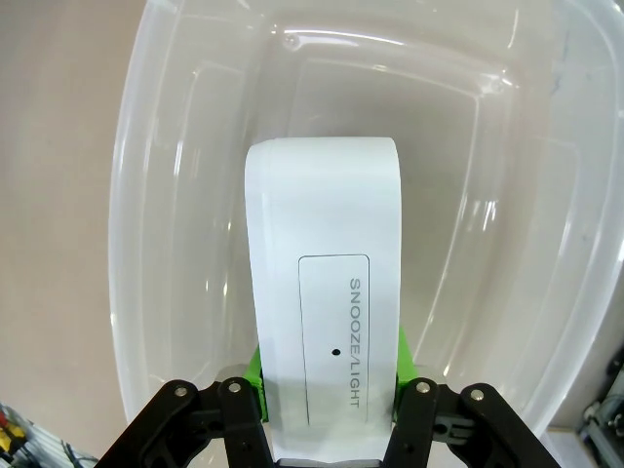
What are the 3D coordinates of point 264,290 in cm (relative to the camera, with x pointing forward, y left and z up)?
(10.4, 1.4, -1.5)

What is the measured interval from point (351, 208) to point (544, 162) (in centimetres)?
17.8

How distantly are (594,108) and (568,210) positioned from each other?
0.239 feet

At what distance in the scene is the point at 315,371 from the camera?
10.8cm

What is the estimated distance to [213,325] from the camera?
0.25 metres

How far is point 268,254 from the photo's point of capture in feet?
0.33

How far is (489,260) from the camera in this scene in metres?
0.22

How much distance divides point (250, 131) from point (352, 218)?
5.54 inches

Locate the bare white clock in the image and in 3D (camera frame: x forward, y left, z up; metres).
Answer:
[328, 292], at (0.103, -0.004, -0.015)

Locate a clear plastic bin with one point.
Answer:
(175, 194)

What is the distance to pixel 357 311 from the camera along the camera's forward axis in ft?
0.34

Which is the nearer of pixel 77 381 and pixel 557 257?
pixel 557 257

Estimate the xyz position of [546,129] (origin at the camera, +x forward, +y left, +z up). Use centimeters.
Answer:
(18.9, -15.3, 7.3)

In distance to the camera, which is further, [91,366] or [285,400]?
[91,366]

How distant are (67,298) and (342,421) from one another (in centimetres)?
27.9

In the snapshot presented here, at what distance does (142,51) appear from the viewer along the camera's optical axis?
109 millimetres

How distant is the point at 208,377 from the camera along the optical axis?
0.871 feet

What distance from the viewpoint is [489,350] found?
0.23 m

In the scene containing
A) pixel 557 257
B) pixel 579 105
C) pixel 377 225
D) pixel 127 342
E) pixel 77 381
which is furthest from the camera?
pixel 77 381
